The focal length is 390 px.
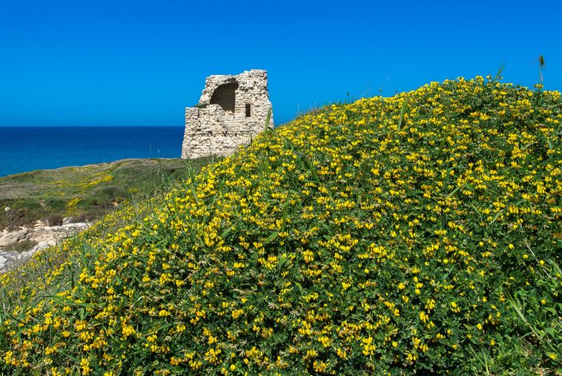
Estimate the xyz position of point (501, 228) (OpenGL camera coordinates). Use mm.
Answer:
(3250, -598, -5781)

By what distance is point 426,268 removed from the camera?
539 cm

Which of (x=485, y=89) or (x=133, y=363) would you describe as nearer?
(x=133, y=363)

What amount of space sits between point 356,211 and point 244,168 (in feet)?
7.37

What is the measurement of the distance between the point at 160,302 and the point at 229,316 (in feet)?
3.23

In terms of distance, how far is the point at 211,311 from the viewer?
16.8ft

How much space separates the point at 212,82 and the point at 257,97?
144 inches

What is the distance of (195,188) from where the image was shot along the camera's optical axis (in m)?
7.02

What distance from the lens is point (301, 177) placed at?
663 centimetres

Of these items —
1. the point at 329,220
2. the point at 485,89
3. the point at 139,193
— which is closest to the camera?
the point at 329,220

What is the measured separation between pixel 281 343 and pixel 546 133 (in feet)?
20.2

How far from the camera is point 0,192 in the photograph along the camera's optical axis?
18.6 m

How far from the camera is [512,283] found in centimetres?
536

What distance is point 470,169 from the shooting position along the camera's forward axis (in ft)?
22.7

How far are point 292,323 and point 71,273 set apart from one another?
12.1 feet

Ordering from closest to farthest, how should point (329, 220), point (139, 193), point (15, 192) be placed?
point (329, 220), point (139, 193), point (15, 192)

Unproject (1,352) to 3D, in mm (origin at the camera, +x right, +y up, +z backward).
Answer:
(-3701, -2178, -5211)

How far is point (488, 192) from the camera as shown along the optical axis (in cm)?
629

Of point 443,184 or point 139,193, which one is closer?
point 443,184

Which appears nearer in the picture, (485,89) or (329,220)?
(329,220)

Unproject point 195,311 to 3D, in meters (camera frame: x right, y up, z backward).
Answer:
(-1.11, -1.60, -5.10)

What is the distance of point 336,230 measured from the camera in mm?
5867

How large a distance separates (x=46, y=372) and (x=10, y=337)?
0.80 metres
